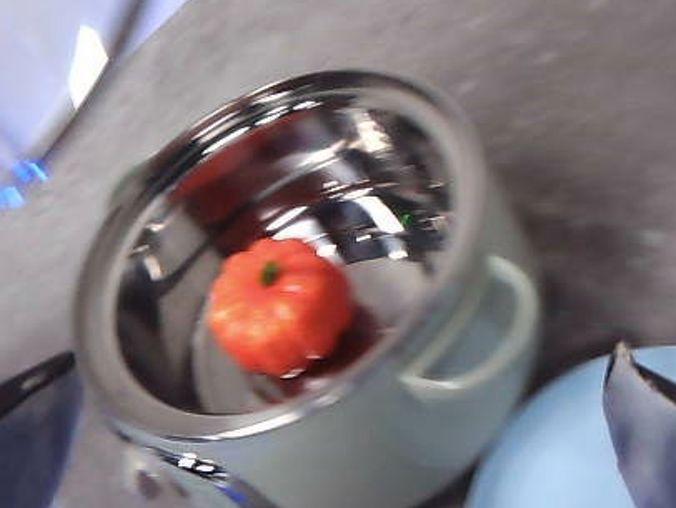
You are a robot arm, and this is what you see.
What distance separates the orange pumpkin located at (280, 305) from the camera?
39.7 cm.
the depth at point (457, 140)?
36.9 cm.
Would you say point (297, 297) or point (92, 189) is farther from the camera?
Point (92, 189).
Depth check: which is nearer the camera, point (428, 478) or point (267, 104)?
Point (428, 478).
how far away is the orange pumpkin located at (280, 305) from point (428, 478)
11.4 cm.
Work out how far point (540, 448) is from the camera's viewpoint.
38.6 cm.
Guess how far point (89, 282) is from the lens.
42.3 cm.
